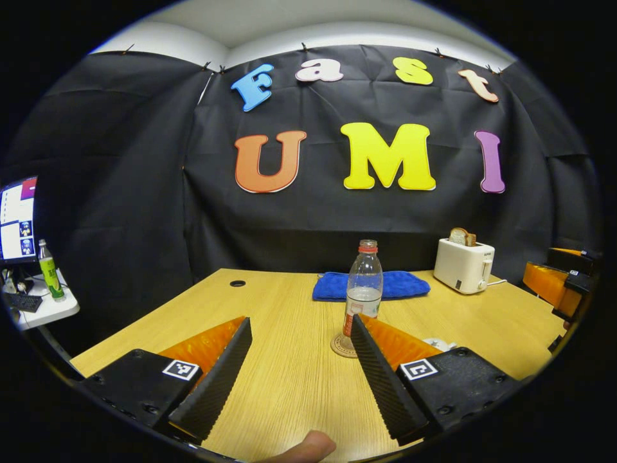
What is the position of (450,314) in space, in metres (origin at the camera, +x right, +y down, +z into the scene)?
(0.330, 0.213, 0.353)

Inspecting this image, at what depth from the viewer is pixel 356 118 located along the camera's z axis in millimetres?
620

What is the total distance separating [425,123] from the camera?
0.59 m

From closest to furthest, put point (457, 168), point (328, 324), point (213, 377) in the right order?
point (213, 377) < point (328, 324) < point (457, 168)

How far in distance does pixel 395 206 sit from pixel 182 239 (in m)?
0.81

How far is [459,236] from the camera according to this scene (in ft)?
1.74

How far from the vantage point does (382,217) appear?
64.2 cm

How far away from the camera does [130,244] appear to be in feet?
1.70

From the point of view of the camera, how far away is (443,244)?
56.9 cm

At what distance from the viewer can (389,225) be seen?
63.9 centimetres

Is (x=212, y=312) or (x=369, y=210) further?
(x=369, y=210)

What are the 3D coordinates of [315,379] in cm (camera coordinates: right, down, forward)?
(1.1, 23.2, 21.4)

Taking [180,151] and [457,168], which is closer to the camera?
[457,168]

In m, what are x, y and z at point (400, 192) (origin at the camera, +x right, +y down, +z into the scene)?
(0.307, -0.149, 0.630)

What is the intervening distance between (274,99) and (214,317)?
2.884 ft

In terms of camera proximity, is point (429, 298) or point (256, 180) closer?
point (429, 298)

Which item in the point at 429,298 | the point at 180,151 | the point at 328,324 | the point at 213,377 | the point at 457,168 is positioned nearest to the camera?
the point at 213,377

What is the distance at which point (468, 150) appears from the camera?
568mm

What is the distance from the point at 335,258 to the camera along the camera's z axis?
681mm

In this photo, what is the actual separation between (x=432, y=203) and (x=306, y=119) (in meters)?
0.57

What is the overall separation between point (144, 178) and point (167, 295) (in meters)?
0.52

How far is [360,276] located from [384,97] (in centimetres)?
77.1

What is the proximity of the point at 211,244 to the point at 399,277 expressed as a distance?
0.69m
